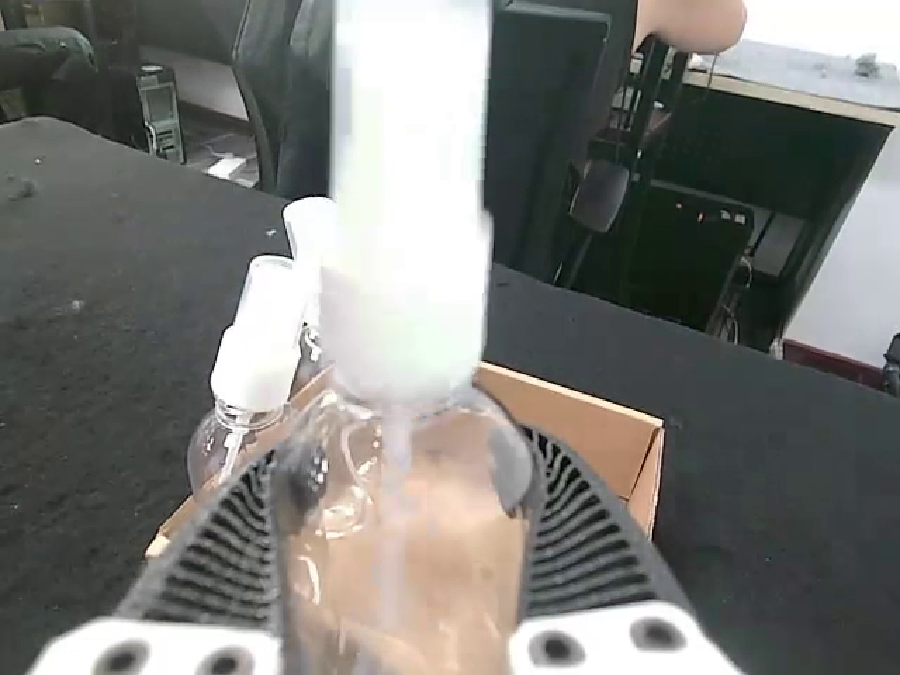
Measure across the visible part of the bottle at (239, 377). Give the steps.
Real size ≈ 2.4 cm
Endpoints: (213, 369), (289, 393)
Apparent size = √((289 − 213)² + (393 − 369)²) = 80 px
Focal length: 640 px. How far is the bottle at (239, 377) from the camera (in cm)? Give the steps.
Depth = focal length × real size / apparent size = 640 × 2.4 / 80 = 19.2 cm
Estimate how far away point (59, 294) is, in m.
0.456
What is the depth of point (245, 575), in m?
0.090
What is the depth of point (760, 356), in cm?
41.9
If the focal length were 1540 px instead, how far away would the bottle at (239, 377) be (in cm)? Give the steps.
Depth = focal length × real size / apparent size = 1540 × 2.4 / 80 = 46.2 cm
